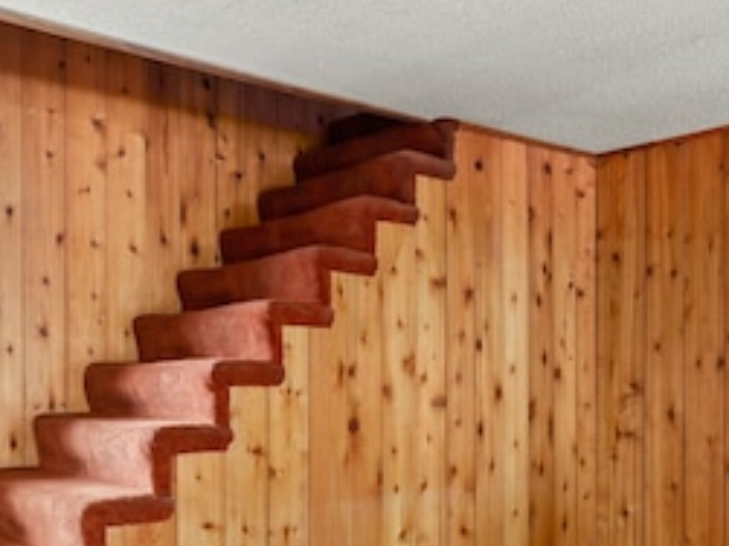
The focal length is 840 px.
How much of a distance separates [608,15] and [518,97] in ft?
2.36

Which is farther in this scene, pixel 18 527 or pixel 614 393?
pixel 614 393

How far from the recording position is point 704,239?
3846 mm

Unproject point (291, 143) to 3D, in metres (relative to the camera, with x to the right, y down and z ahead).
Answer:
(-0.34, -0.55, 3.84)

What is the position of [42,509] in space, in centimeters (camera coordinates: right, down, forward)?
(-96, 70, 234)

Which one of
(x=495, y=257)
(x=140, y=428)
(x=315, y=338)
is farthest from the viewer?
(x=495, y=257)

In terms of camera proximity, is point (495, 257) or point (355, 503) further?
point (495, 257)

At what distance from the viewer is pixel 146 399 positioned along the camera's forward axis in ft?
9.12

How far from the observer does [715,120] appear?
145 inches

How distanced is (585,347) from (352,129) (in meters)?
1.49

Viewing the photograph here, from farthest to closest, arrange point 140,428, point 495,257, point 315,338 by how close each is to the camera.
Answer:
point 495,257 > point 315,338 > point 140,428

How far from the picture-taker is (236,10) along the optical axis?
7.89 feet

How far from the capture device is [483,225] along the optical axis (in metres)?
3.66

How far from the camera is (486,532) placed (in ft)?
11.7

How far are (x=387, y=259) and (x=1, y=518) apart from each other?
1660mm

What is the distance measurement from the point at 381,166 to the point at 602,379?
160 centimetres

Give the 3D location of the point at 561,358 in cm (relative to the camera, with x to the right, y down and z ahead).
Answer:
(90, 42, 401)

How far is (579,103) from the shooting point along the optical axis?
3.35 m

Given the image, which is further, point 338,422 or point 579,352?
point 579,352

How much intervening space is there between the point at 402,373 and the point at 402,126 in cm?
104

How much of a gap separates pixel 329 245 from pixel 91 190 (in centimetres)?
92

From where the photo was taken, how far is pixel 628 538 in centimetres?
387

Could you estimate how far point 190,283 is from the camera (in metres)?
3.32
